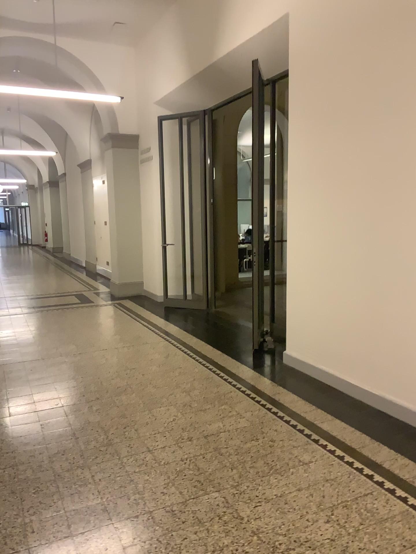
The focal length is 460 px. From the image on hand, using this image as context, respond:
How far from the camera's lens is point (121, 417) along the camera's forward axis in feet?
11.4

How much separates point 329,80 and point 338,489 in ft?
10.3

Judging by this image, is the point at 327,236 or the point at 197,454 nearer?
the point at 197,454

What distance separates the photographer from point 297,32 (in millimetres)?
4203

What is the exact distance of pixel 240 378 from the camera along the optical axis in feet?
14.1

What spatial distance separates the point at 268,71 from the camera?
15.1 ft

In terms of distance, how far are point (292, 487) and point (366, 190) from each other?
2.24m

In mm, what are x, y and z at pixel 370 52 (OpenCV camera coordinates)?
(1222, -1639, 3441)

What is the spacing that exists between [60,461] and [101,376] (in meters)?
1.49

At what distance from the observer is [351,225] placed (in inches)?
149

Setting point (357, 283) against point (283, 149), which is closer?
point (357, 283)

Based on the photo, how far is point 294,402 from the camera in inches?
146

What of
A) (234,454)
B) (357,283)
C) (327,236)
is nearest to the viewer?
(234,454)

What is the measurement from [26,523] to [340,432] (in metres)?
2.04

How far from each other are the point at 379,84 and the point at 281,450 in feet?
8.79

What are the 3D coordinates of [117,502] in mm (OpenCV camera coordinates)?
(-482, 1239, 2463)

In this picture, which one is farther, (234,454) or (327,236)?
(327,236)

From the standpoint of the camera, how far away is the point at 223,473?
107 inches

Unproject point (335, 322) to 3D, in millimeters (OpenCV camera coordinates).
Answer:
(1128, 452, 4031)

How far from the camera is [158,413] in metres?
3.55

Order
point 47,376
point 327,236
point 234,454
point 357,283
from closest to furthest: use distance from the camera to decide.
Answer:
point 234,454 < point 357,283 < point 327,236 < point 47,376

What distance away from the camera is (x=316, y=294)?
424 cm

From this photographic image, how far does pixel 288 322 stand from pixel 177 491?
2408 mm
